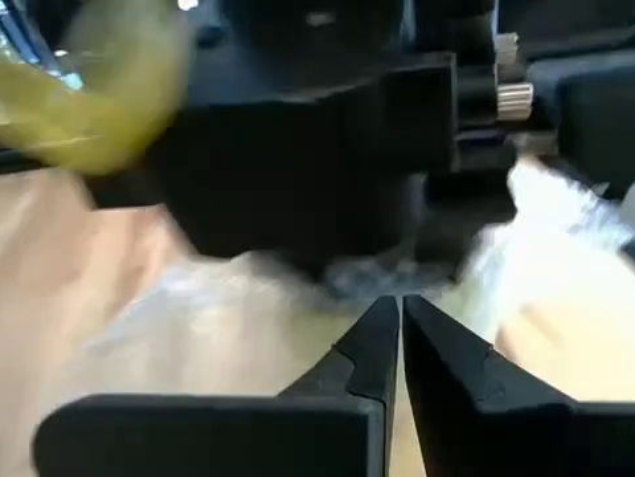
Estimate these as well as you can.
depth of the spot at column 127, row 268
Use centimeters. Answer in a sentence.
Looking through the camera, the spot at column 127, row 268 is about 33.5 cm away.

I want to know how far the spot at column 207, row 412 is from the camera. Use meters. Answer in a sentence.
In camera coordinates, the spot at column 207, row 412 has a depth of 0.035 m.

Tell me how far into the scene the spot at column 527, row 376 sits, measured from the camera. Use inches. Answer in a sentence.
Looking through the camera, the spot at column 527, row 376 is about 2.4 in away.

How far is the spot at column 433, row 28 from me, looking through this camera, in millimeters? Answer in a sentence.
Along the camera's viewing axis, the spot at column 433, row 28 is 126 mm out.

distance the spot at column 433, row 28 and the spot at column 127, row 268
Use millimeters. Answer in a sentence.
distance from the spot at column 433, row 28 to the spot at column 127, row 268 is roughly 286 mm

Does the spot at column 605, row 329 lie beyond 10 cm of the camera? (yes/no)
yes

